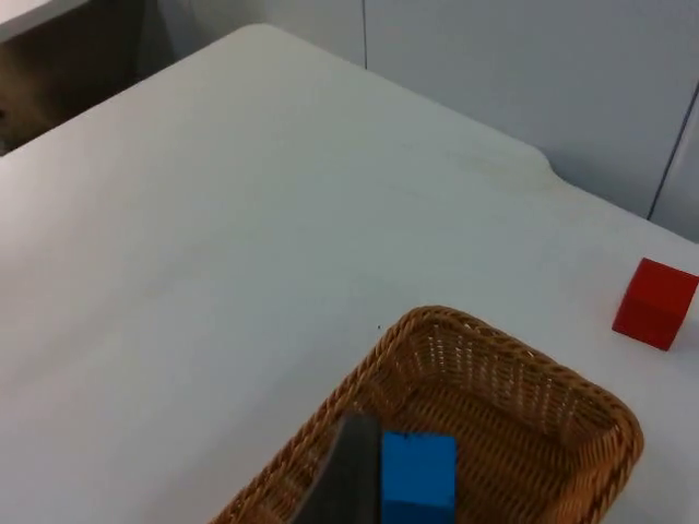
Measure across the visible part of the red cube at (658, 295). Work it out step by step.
Real size ≈ 6.7 cm
Opposite edges: (640, 340), (670, 266)
Apparent size = √((670 - 640)² + (340 - 266)²) = 80 px
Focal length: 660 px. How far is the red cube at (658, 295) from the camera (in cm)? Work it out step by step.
Depth = focal length · real size / apparent size = 660 · 6.7 / 80 = 55.3 cm
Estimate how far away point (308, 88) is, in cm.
86.8
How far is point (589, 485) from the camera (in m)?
0.445
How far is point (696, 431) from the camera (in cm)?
52.3
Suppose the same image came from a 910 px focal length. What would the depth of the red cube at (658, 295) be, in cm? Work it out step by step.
Depth = focal length · real size / apparent size = 910 · 6.7 / 80 = 76.2 cm
